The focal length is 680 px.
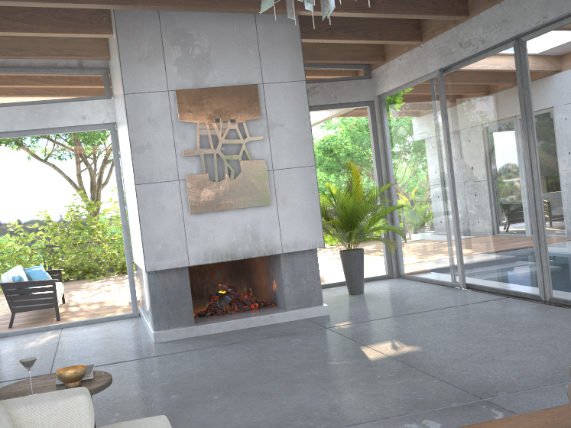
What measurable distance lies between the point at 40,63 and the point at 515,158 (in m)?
6.11

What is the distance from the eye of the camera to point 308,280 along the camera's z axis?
7841mm

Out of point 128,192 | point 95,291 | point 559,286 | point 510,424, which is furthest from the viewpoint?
point 95,291

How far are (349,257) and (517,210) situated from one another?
7.64 feet

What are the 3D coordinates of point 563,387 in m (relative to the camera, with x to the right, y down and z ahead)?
(1.74, 1.09, 4.31)

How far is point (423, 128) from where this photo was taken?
905 cm

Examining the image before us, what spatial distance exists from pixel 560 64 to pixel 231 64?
10.9 feet

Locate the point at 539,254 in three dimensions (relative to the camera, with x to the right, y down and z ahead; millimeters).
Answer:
(2636, 427, 7180)

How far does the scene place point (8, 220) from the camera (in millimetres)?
8805

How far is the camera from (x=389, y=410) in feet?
13.9

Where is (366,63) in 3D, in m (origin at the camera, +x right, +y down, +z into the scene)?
(1.15, -2.14, 9.78)

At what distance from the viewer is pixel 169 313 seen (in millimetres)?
7385

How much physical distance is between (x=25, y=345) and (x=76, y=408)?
5002 mm

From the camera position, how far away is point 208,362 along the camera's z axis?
6.03 m

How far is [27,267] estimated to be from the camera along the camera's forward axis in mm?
8865

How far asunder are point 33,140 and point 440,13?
5376 mm

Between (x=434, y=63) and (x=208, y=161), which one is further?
(x=434, y=63)

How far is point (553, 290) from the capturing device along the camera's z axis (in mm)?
7049

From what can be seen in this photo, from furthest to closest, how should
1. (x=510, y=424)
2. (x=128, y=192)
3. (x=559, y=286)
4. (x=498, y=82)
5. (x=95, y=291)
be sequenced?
(x=95, y=291), (x=128, y=192), (x=498, y=82), (x=559, y=286), (x=510, y=424)

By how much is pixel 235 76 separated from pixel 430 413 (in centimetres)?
458

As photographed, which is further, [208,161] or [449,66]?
[449,66]

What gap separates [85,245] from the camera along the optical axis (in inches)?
357
